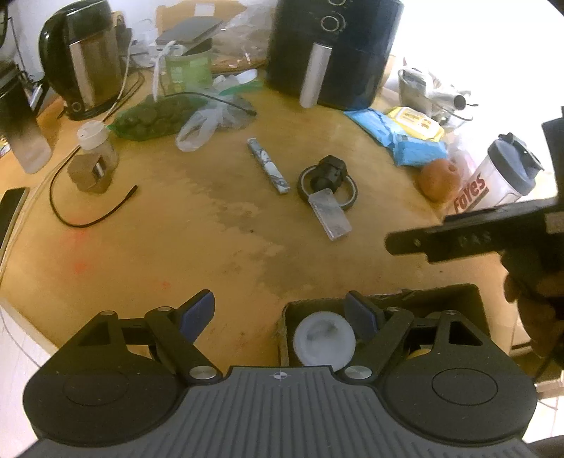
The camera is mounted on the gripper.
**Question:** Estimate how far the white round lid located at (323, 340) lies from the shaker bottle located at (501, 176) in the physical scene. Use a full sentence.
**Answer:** The shaker bottle located at (501, 176) and the white round lid located at (323, 340) sit about 12.2 inches from each other.

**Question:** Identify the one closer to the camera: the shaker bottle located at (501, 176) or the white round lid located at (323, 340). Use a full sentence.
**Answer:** Checking the shaker bottle located at (501, 176) against the white round lid located at (323, 340), the one with less depth is the white round lid.

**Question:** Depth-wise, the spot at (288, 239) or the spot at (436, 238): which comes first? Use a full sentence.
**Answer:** For the spot at (288, 239) versus the spot at (436, 238), closer to the camera is the spot at (436, 238).

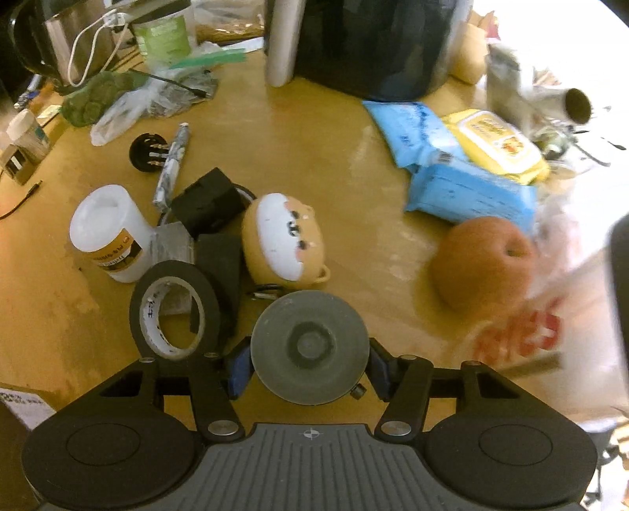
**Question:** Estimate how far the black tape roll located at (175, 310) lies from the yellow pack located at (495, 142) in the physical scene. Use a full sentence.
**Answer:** The yellow pack located at (495, 142) and the black tape roll located at (175, 310) sit about 13.6 inches from each other.

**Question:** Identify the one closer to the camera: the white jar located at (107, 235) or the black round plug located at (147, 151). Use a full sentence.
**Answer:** Checking the white jar located at (107, 235) against the black round plug located at (147, 151), the one with less depth is the white jar.

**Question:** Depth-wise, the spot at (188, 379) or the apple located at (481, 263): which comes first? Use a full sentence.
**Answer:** For the spot at (188, 379) versus the apple located at (481, 263), closer to the camera is the spot at (188, 379).

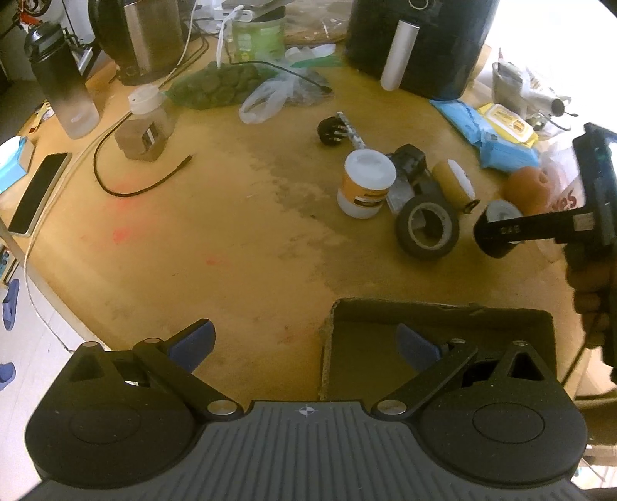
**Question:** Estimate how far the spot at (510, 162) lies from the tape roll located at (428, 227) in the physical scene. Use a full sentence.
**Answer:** The tape roll located at (428, 227) and the spot at (510, 162) sit about 9.1 inches from each other.

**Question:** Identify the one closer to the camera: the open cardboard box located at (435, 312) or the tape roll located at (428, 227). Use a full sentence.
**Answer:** Checking the open cardboard box located at (435, 312) against the tape roll located at (428, 227), the one with less depth is the open cardboard box.

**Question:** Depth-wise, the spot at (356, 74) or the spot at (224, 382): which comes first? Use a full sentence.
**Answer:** For the spot at (356, 74) versus the spot at (224, 382), closer to the camera is the spot at (224, 382).

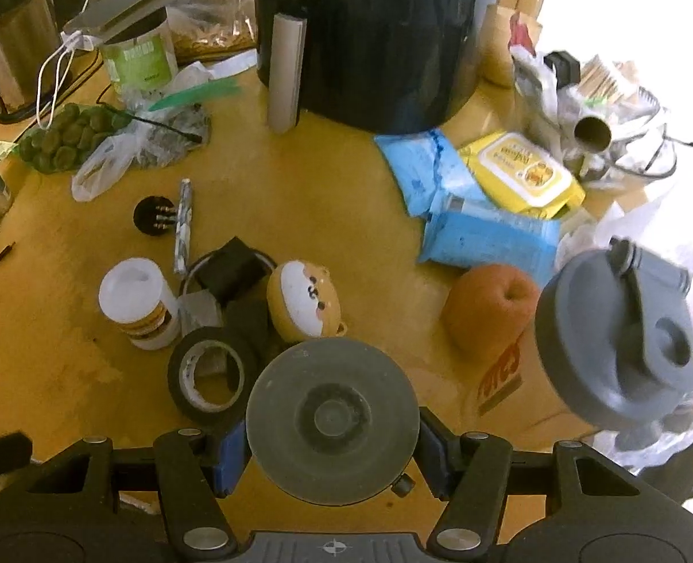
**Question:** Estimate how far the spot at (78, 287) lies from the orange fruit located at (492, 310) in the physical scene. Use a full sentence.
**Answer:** The orange fruit located at (492, 310) and the spot at (78, 287) sit about 14.4 inches from each other.

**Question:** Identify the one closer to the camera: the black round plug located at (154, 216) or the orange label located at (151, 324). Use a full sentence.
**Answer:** Checking the black round plug located at (154, 216) against the orange label located at (151, 324), the one with less depth is the orange label.

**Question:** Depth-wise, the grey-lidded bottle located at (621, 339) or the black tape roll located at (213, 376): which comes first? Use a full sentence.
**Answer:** For the grey-lidded bottle located at (621, 339) versus the black tape roll located at (213, 376), closer to the camera is the grey-lidded bottle.

